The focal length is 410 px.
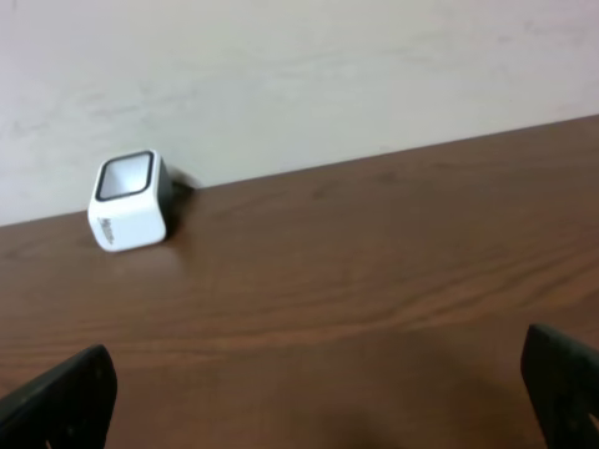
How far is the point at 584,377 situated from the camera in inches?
2.86

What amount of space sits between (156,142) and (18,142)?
0.20m

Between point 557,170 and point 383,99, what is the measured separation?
0.745ft

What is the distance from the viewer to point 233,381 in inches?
11.93

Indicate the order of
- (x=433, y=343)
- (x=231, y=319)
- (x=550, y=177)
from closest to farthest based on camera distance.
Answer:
(x=433, y=343) → (x=231, y=319) → (x=550, y=177)

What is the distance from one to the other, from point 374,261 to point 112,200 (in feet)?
1.02

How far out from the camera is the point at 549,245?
356mm

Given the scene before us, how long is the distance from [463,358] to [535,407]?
0.20 m

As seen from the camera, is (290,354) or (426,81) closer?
(290,354)

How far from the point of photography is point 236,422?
10.78 inches

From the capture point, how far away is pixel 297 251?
0.43 metres

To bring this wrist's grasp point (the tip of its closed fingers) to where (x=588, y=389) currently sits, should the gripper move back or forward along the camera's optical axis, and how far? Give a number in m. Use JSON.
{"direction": "back", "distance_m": 0.023}

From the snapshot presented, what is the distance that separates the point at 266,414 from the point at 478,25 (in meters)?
0.49

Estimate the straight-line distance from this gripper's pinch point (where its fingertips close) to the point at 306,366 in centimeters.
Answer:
21.7

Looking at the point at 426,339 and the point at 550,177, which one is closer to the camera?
the point at 426,339

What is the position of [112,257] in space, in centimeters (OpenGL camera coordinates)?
(-22.6, -4.0, -49.3)

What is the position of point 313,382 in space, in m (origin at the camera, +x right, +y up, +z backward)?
(0.010, -0.112, -0.288)

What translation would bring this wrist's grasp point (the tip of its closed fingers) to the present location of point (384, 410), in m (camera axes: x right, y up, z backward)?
(0.054, -0.085, -0.164)

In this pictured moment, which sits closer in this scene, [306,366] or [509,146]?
[306,366]

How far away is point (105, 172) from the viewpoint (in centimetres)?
51.9

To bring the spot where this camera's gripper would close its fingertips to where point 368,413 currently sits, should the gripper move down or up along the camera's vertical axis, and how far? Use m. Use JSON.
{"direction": "down", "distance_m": 0.087}

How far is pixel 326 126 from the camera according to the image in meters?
0.56

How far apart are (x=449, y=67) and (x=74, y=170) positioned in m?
0.55

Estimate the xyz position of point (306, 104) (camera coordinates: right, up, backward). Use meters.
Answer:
(0.009, 0.162, -0.545)

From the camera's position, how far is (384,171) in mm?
540

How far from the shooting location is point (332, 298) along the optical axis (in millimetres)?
356

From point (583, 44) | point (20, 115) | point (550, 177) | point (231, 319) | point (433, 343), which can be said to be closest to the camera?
point (433, 343)
